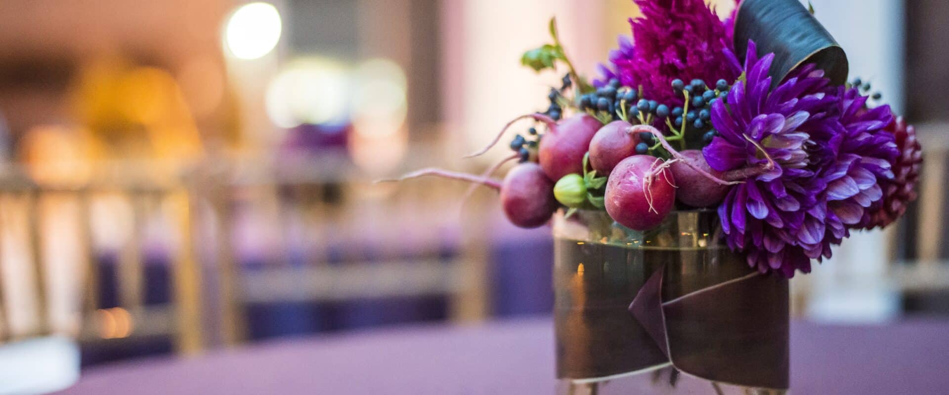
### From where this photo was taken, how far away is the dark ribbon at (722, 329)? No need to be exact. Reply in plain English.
Relative to the camera, the dark ribbon at (722, 329) sits at a depth of 47 cm.

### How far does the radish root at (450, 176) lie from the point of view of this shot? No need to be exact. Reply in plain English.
The radish root at (450, 176) has a depth from the camera of 52 cm.

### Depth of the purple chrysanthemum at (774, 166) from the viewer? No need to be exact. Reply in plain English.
The photo places the purple chrysanthemum at (774, 166) at a depth of 44 cm.

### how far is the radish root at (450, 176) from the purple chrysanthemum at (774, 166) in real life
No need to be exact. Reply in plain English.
From the purple chrysanthemum at (774, 166) to the radish root at (450, 176) it is 17 cm.

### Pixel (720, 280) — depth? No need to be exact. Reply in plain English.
The camera sees pixel (720, 280) at a depth of 47 cm.

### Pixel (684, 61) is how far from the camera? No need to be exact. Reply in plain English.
The z-distance from the camera to pixel (684, 61) is 48 cm.

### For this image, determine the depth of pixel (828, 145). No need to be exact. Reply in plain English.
The depth of pixel (828, 145) is 46 cm.

